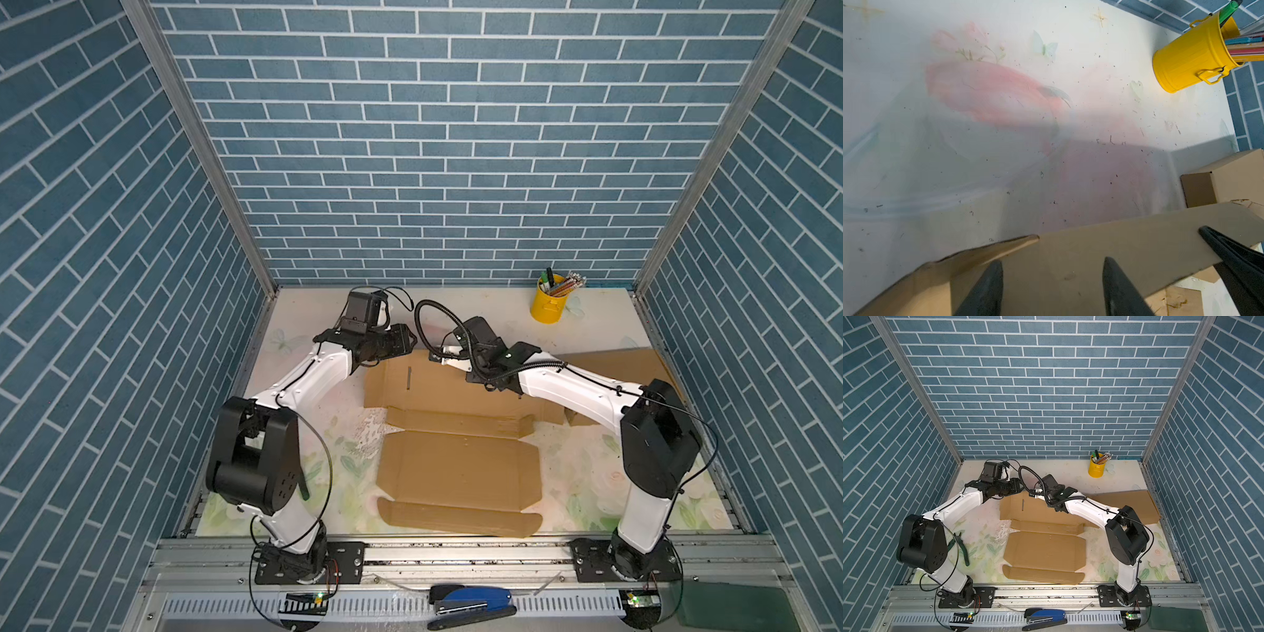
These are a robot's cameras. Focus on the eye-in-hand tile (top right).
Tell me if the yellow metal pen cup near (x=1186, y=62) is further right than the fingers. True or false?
true

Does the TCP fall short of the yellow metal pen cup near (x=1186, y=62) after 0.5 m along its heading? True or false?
false

